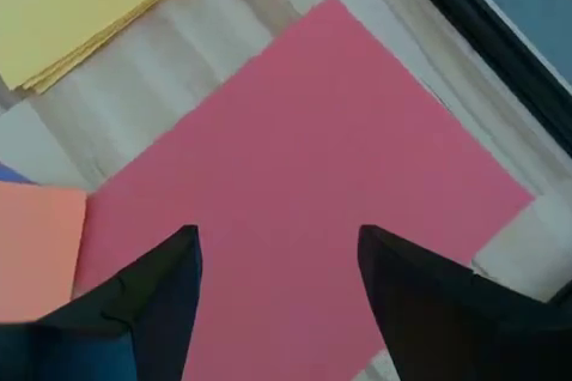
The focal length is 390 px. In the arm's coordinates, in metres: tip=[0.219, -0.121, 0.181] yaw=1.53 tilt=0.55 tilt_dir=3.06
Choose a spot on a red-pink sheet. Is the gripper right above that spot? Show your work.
Red-pink sheet: at (323, 165)
Where the gripper would land: (256, 249)
Error right in the picture ≈ 0.052 m
Error up in the picture ≈ 0.065 m
Picture right, in the arm's axes = (cos(yaw), sin(yaw)) = (cos(1.53), sin(1.53)) = (0.041, 0.999)
Picture up, in the arm's axes = (-sin(yaw), cos(yaw)) = (-0.999, 0.041)
Move = error right · picture right + error up · picture up = 0.052 · (0.041, 0.999) + 0.065 · (-0.999, 0.041) = (-0.063, 0.055) m
Goal = tip + move = (0.219, -0.121) + (-0.063, 0.055) = (0.156, -0.066) m
Length of the move = √((-0.063)² + 0.055²) = 0.084 m
Lined up (within 0.02 m)? 0.084 ≥ 0.02, so no
